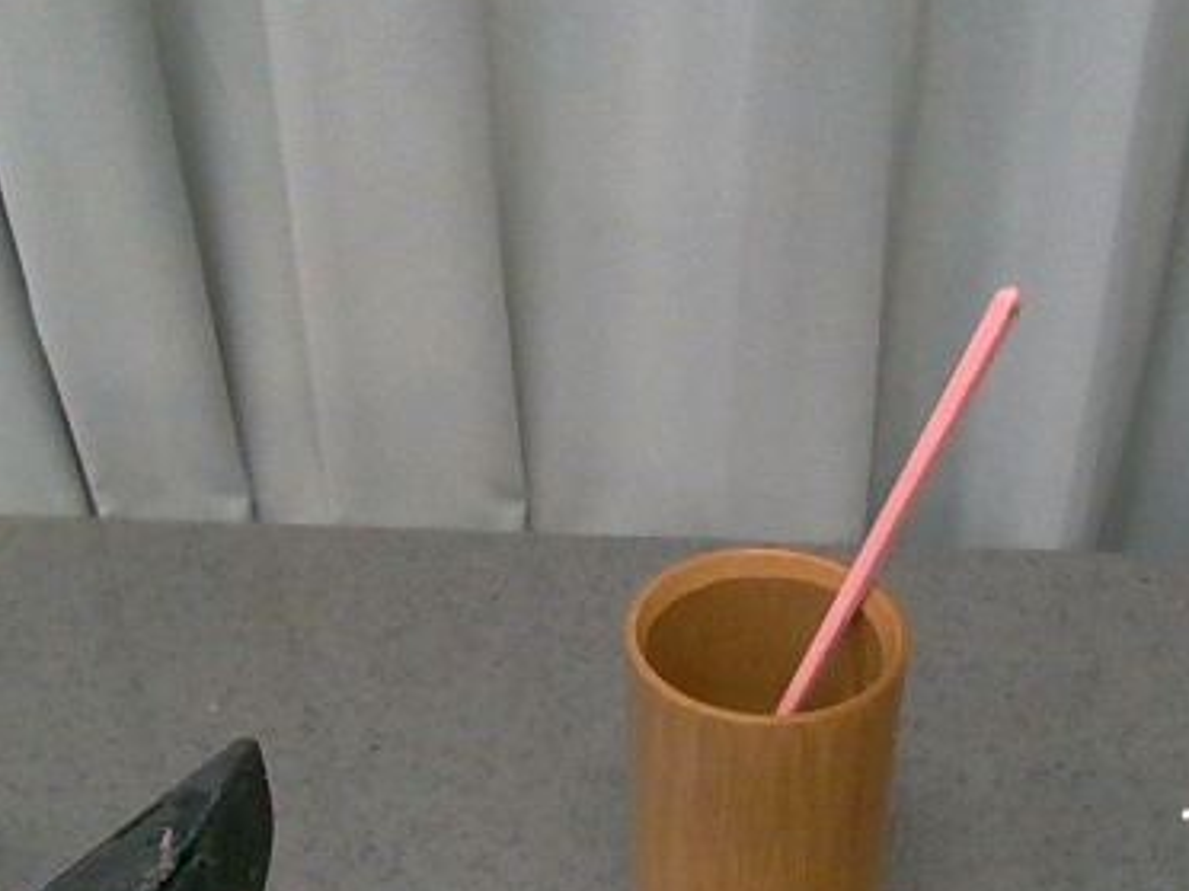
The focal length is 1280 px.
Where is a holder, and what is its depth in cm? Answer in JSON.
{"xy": [762, 793], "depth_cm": 34.4}
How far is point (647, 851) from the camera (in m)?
0.386
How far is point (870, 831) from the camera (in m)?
0.372
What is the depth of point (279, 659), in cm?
55.4
